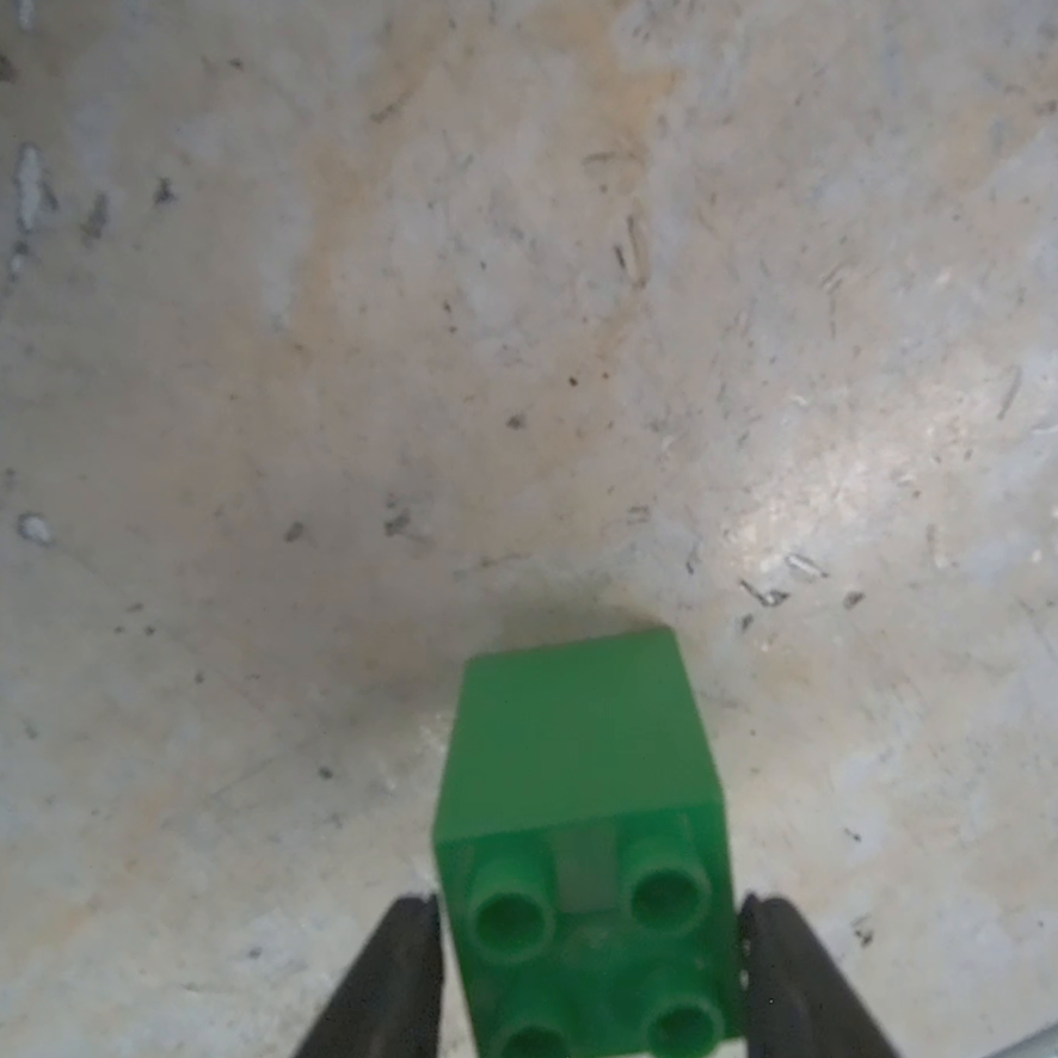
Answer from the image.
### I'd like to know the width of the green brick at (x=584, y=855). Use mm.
30 mm.

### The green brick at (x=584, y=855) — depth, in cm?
8.2 cm.

